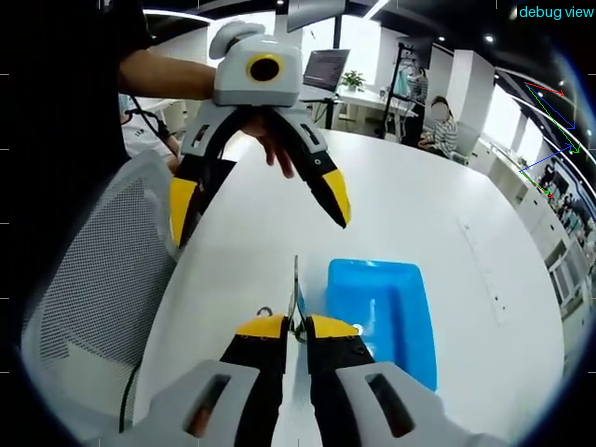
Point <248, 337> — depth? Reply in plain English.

That's 3.1 in.

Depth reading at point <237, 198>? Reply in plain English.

That's 14.8 in.

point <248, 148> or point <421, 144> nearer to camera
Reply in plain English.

point <248, 148>

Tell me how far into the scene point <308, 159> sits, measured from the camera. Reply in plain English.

Estimated at 6.4 in.

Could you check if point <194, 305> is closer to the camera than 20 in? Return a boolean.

true

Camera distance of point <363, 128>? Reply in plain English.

Its depth is about 98.1 in.

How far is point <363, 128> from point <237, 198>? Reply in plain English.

Around 107.7 in, point to point.

